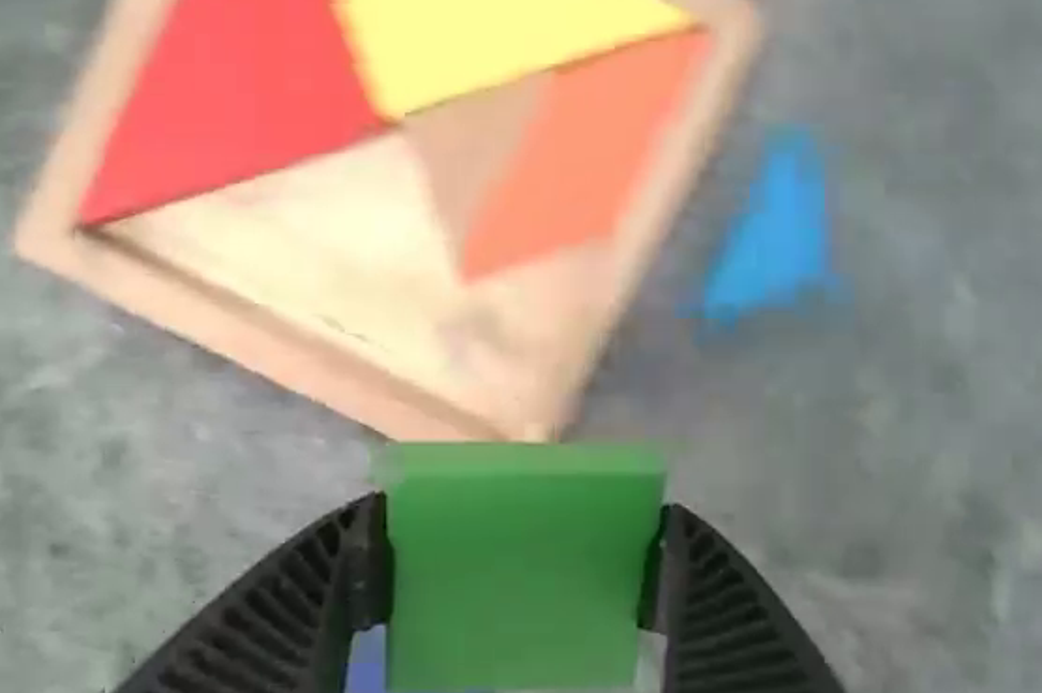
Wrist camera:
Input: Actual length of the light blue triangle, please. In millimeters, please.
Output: about 37 mm
